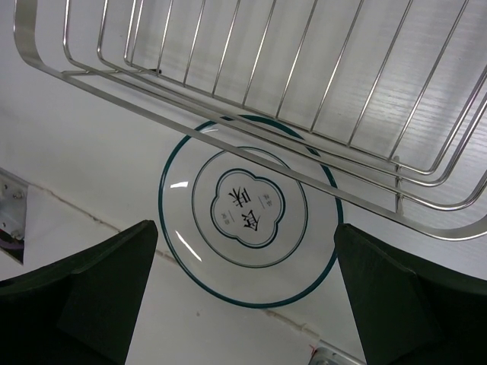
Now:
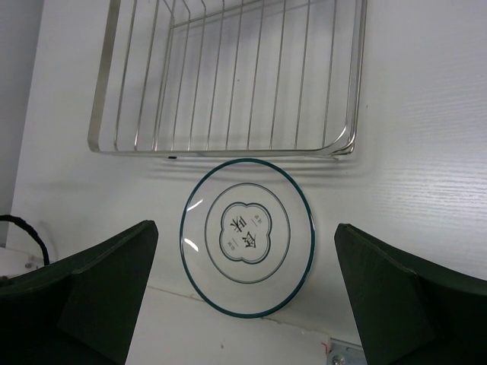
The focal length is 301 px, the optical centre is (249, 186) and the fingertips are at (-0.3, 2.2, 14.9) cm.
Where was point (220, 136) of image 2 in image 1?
[235, 64]
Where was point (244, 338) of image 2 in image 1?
[225, 317]
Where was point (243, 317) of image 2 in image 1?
[231, 302]
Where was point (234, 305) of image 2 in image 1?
[220, 285]
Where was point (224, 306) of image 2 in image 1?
[207, 283]
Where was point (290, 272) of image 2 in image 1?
[298, 271]
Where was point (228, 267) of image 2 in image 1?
[217, 240]
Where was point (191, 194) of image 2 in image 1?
[181, 141]
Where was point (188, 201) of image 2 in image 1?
[175, 147]
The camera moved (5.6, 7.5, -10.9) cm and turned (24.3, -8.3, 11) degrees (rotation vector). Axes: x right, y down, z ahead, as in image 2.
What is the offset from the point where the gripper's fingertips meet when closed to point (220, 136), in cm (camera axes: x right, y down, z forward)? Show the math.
In image 1: (235, 64)
Lens distortion: small
Without the rotation = (235, 64) rotated by (-24.3, 8.3, -11) degrees = (269, 198)
Shift in y = 198 − 136 = 62 px
Pixels from centre = 198 − 186 = 12 px
Depth = (focal length × move down − pixels from centre × move ahead) ÷ shift = (301 × 7.5 − 12 × (-10.9)) ÷ 62 = (2257.5 − (-130.8)) ÷ 62 = 2388.3 ÷ 62 = 38.5 cm
Right of the camera = (x − centre x) × depth ÷ focal length = (220 − 249) × 38.5 ÷ 301 = -3.7 cm
Down from the camera = (y − centre y) × depth ÷ focal length = (136 − 186) × 38.5 ÷ 301 = -6.4 cm
Offset = (right, down, depth) − fingertips = (-3.7, -6.4, 38.5) − (-0.3, 2.2, 14.9) = (-3.4, -8.6, 23.6) cm
Would closing now pinch that exact spot? no
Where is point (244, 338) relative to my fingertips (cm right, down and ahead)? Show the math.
In image 1: (225, 317)
Lens distortion: small
Without the rotation = (225, 317) rotated by (-24.3, 8.3, -11) degrees = (319, 518)
Shift in y = 518 − 338 = 180 px
Pixels from centre = 518 − 186 = 332 px
Depth = (focal length × move down − pixels from centre × move ahead) ÷ shift = (301 × 7.5 − 332 × (-10.9)) ÷ 180 = (2257.5 − (-3618.8)) ÷ 180 = 5876.3 ÷ 180 = 32.6 cm
Right of the camera ≈ -0.5 cm
Down from the camera ≈ 16.6 cm
Offset = (right, down, depth) − fingertips = (-0.5, 16.6, 32.6) − (-0.3, 2.2, 14.9) = (-0.2, 14.4, 17.7) cm
Would closing now pinch that exact spot? no
